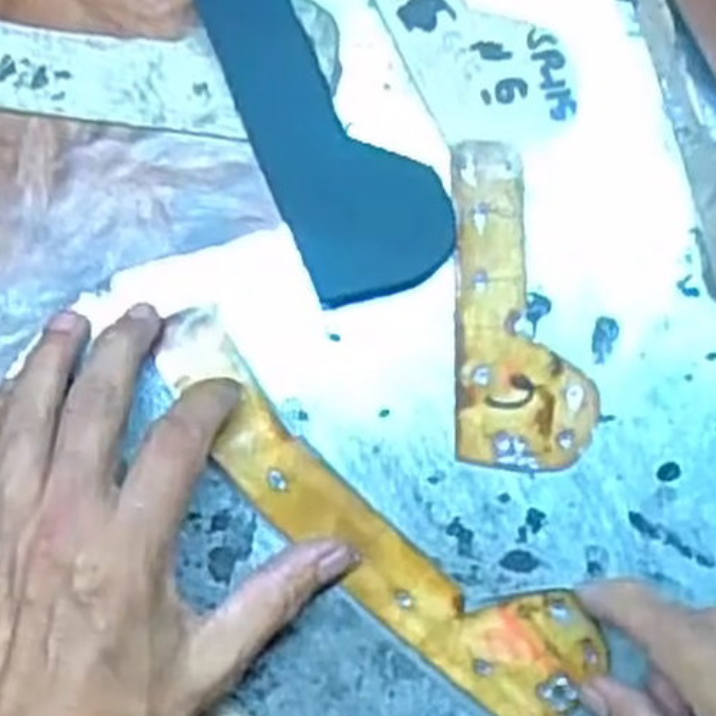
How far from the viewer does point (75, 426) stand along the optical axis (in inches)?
14.10

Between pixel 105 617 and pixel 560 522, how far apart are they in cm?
16.3

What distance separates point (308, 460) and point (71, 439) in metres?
0.09

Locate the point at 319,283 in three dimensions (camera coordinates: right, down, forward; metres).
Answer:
(-0.014, -0.027, 0.407)

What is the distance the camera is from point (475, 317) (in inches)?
16.00

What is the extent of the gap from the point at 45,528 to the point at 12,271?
4.04 inches

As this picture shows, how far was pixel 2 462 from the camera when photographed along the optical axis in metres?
0.36

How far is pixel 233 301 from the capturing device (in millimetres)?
403

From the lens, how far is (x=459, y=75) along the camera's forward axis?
0.41 metres

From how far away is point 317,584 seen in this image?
1.238ft

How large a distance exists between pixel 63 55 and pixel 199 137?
2.22 inches

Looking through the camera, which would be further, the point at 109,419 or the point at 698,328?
the point at 698,328

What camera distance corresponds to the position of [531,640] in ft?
1.29

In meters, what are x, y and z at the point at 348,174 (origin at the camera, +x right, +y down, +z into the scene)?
(-0.003, -0.067, 0.410)

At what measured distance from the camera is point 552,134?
1.363 ft

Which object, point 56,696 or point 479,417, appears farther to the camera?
point 479,417

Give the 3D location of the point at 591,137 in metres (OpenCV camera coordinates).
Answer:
(0.086, -0.081, 0.416)

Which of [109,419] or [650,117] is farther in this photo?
[650,117]

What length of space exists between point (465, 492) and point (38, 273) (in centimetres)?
17.2

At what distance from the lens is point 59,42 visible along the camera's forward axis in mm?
404

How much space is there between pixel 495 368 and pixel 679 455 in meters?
0.07
